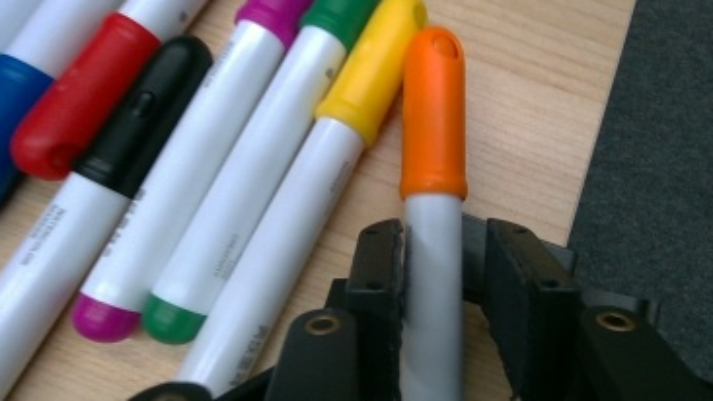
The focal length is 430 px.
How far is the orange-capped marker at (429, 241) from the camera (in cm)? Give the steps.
True size: about 1.1 cm
Edges: (408, 241), (460, 241)
Size in pixels = 460 - 408 = 52 px
Depth = focal length * true size / size in pixels = 430 * 1.1 / 52 = 9.1 cm
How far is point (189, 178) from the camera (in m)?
0.107
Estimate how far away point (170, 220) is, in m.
0.104
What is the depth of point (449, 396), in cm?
8.1
